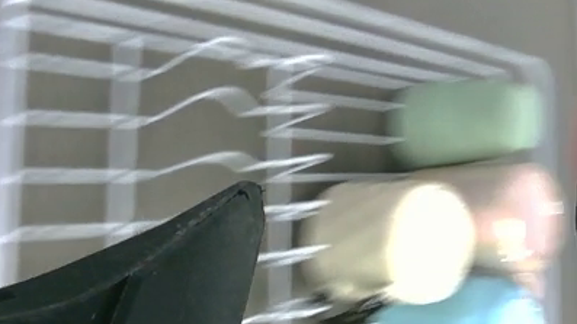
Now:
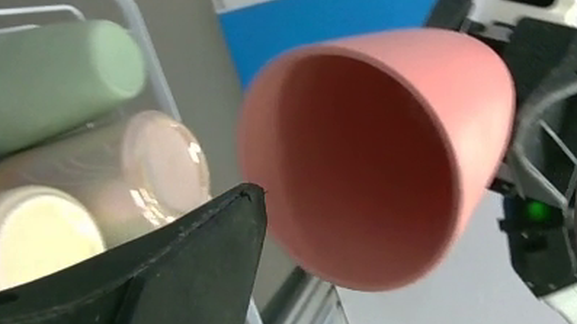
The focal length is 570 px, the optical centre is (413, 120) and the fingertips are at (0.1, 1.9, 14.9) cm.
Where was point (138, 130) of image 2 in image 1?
[518, 174]
